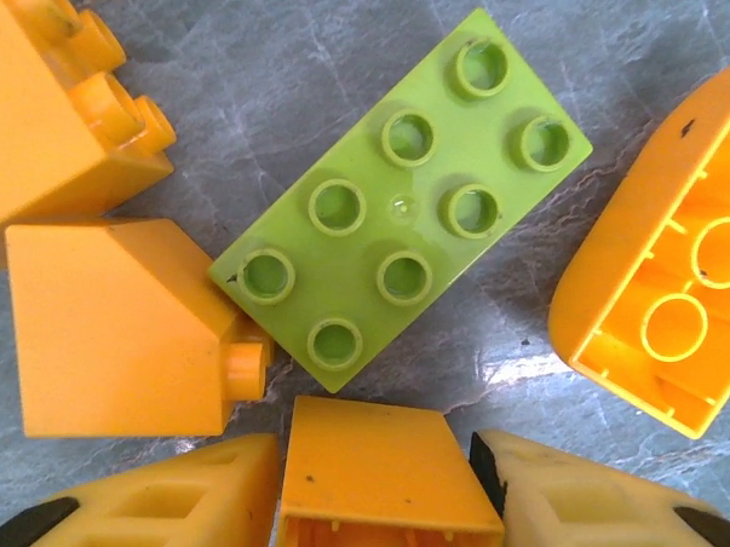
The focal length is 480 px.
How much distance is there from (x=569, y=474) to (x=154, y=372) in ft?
0.210

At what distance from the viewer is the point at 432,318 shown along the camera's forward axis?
0.343 feet

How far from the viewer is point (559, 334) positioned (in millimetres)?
91

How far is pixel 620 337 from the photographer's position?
0.089m

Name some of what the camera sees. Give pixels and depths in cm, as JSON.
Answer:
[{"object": "lime green eight-stud brick", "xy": [400, 268], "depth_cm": 8.2}, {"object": "upturned hollow orange-yellow brick", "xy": [666, 262], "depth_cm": 8.7}]

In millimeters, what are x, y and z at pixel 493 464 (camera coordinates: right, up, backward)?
(20, -30, -75)

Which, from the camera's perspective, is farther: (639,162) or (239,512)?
(639,162)

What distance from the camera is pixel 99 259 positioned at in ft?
0.219

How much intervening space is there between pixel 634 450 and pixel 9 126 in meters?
0.139

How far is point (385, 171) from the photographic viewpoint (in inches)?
3.13

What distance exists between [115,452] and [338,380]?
56 mm

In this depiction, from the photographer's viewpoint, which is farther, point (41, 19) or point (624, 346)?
point (624, 346)

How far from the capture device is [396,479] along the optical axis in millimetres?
72

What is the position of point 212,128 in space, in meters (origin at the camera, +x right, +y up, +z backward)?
(-0.030, 0.029, -0.095)

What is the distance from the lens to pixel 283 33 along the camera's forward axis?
0.093 m

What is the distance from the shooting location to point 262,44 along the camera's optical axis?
0.306ft

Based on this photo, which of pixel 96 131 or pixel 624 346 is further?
pixel 624 346

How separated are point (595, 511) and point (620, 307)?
3.8 centimetres
